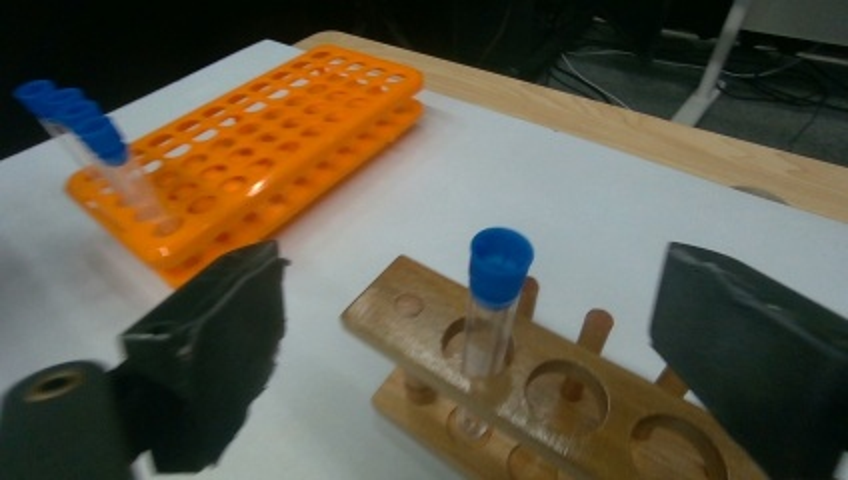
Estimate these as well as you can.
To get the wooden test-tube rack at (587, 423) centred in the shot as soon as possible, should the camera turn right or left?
right

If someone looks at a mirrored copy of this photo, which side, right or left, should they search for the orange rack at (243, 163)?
right

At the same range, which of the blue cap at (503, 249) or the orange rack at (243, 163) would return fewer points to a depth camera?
the blue cap

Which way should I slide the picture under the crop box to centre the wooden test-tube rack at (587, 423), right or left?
left

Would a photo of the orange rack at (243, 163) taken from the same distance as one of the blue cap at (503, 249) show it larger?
yes

